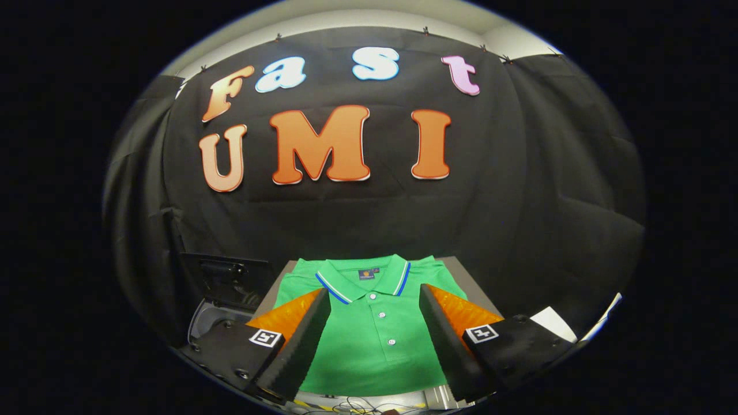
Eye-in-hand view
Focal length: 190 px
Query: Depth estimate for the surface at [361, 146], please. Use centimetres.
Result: 63 cm
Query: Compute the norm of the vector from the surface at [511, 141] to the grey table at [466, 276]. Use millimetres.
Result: 861 mm
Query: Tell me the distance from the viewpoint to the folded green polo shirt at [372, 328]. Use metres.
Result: 0.21 m
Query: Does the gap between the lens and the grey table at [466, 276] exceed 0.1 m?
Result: yes
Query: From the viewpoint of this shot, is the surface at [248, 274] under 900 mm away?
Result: yes
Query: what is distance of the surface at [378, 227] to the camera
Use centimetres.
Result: 73 cm
